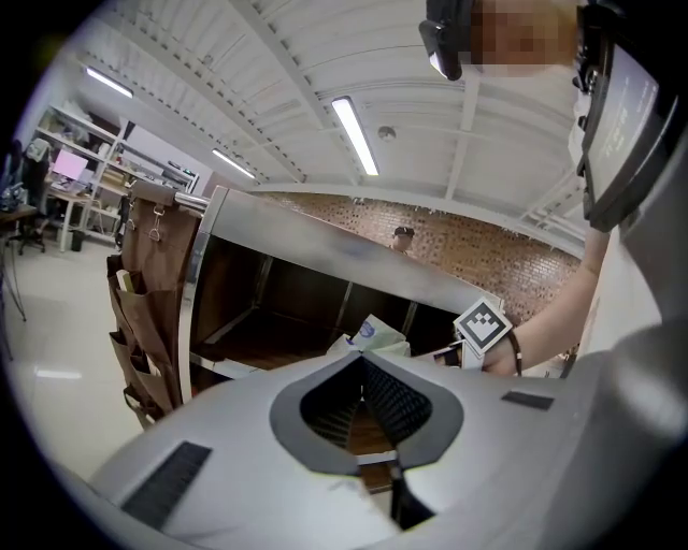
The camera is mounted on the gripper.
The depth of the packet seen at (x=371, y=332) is 0.25 m.
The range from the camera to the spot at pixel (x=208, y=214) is 0.21 m.
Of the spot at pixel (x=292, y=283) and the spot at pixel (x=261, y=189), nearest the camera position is the spot at pixel (x=292, y=283).
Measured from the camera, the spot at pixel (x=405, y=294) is 0.32 m away.
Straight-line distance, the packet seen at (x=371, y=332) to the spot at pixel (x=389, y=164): 2.30 m.
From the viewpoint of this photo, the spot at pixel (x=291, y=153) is 2.07 m away.
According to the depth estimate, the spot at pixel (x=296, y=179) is 2.52 m from the camera.
